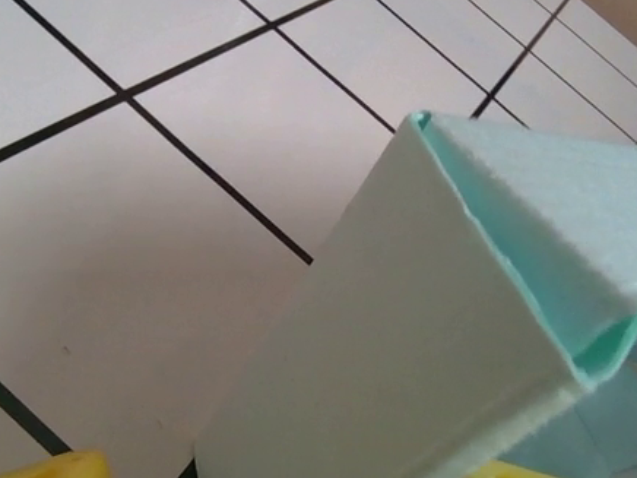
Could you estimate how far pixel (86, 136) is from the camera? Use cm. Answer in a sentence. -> From the viewpoint of this photo, pixel (86, 136) is 18.0 centimeters away.
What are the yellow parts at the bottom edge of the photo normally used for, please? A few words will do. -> Gripping and holding objects
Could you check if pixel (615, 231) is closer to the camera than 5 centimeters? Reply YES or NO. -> NO.
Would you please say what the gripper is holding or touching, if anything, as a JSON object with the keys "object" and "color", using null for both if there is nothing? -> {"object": "folded sheet", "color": "pale mint green"}
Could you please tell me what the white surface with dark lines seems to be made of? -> It seems to be made of ceramic tiles with dark grout between them.
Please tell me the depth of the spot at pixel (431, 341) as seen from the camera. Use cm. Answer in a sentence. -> The spot at pixel (431, 341) has a depth from the camera of 7.4 centimeters.
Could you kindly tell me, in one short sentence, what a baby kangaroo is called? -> A baby kangaroo is called a joey.
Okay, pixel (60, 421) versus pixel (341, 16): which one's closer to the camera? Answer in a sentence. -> Comparing how far pixel (60, 421) and pixel (341, 16) are from the camera, the nearer is pixel (60, 421).
